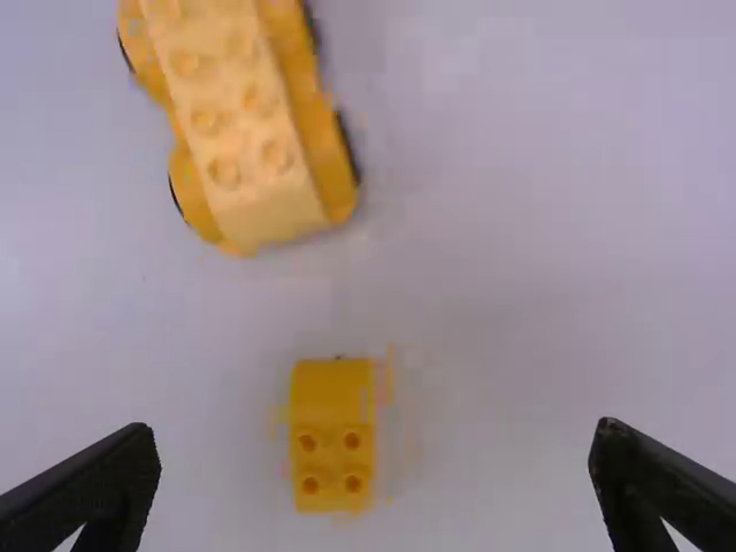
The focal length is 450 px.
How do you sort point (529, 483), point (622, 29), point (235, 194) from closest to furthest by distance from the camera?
point (235, 194) → point (622, 29) → point (529, 483)

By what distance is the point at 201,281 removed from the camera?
17.6 cm

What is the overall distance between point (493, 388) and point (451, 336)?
0.028m

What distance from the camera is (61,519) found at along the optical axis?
68 millimetres

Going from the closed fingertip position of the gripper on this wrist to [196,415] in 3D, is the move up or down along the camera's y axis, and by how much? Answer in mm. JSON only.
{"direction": "down", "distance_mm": 20}

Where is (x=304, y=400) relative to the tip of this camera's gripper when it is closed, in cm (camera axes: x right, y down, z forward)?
(-2.4, 0.7, 6.5)

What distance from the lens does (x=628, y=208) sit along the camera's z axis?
17.2 cm

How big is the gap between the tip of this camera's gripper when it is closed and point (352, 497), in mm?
78

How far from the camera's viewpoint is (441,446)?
183mm

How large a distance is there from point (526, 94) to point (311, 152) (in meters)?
0.087

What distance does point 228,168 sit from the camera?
0.134 metres

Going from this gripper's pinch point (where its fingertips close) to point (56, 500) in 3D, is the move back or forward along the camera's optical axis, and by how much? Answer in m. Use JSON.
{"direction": "back", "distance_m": 0.028}

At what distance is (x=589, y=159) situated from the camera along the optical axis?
0.557 feet

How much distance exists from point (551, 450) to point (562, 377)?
31 millimetres

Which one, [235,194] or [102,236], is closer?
[235,194]

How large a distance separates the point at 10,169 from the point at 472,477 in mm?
219

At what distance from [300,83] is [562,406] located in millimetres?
156

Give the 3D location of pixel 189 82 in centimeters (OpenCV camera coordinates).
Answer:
(-5.3, -5.8, 13.1)

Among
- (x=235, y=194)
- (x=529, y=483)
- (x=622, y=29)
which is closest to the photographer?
(x=235, y=194)

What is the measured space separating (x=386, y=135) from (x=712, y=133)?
123mm

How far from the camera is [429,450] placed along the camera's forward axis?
0.602 feet

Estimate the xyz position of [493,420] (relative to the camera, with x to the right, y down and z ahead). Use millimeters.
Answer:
(50, 56, 182)

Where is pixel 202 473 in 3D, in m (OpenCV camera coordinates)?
(-0.069, 0.079, 0.185)

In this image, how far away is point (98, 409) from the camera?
0.597 ft

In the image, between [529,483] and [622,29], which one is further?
[529,483]

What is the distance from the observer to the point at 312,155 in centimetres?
13.8

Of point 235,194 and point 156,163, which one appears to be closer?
point 235,194
